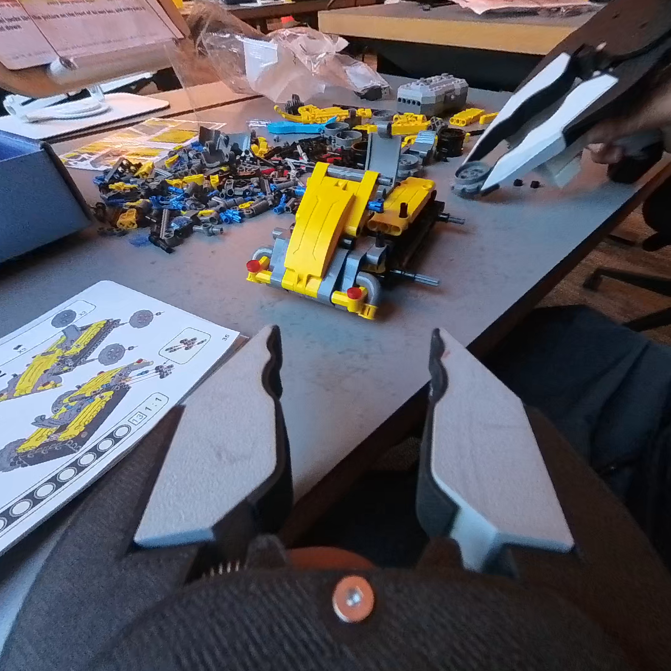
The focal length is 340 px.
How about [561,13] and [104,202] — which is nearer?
[104,202]

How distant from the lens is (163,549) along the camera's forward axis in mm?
59

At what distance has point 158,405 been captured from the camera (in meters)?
0.168

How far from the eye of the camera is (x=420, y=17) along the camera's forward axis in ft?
2.116

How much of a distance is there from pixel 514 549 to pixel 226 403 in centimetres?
7.3

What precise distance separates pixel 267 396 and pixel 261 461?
23mm

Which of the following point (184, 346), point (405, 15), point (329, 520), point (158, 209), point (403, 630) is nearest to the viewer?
point (403, 630)

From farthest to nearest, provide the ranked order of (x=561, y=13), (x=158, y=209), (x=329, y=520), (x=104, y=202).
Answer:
(x=561, y=13) > (x=104, y=202) > (x=158, y=209) > (x=329, y=520)

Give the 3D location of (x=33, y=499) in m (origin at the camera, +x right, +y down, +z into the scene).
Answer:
(-0.115, 0.064, 0.134)

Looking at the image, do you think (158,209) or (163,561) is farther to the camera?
(158,209)

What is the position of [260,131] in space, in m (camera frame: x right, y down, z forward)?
(-0.097, -0.266, 0.486)

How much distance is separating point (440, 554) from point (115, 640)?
4.9 cm

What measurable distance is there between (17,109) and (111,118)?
0.370 feet

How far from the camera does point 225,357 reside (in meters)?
0.190

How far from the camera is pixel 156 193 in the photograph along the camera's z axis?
338mm

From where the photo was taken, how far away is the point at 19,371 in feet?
0.621

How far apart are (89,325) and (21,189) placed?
0.118 m

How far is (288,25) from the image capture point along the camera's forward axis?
206.4 cm

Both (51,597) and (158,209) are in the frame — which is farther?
(158,209)

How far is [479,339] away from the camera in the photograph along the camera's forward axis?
0.192 m

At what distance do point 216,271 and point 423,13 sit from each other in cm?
76.0

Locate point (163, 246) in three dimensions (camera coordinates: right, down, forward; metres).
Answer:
(-0.128, -0.064, 0.272)

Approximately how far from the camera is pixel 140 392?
0.174m
